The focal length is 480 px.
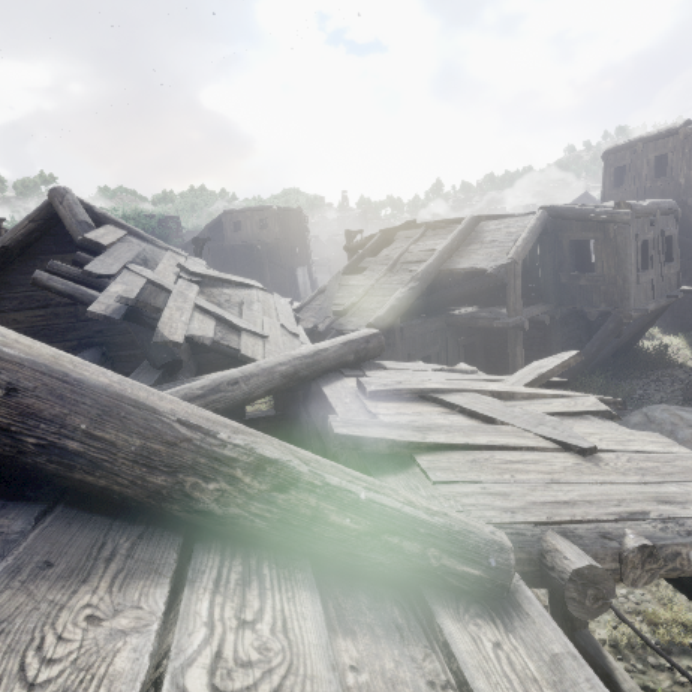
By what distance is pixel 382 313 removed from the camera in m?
13.5

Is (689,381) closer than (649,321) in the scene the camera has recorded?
Yes

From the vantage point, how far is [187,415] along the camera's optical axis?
1796mm

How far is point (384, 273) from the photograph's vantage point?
16.3 metres

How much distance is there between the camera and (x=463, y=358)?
16.1m

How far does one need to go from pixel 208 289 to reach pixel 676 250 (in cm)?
1549

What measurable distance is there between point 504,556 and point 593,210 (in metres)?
13.9

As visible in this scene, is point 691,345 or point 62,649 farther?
point 691,345

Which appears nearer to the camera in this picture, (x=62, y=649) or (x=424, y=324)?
(x=62, y=649)

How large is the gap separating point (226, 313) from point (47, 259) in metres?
4.58

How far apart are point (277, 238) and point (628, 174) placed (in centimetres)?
2904

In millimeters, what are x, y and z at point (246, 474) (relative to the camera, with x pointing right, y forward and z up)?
(-361, 1765, -469)

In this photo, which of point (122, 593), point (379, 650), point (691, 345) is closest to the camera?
point (122, 593)

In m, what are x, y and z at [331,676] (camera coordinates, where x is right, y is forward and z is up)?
(-0.03, 1.24, -0.86)

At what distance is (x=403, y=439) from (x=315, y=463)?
1.77 meters

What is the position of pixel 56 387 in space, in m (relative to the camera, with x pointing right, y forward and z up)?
(-0.95, 1.61, -0.14)

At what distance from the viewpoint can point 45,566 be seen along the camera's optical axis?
53.0 inches

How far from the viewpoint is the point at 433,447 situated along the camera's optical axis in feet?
12.0

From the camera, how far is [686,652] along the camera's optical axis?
553 cm

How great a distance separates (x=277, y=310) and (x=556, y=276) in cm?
933

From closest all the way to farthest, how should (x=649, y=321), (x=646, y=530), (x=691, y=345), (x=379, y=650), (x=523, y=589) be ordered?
(x=379, y=650) → (x=523, y=589) → (x=646, y=530) → (x=649, y=321) → (x=691, y=345)

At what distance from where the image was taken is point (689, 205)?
62.4ft

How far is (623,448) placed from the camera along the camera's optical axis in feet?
13.3
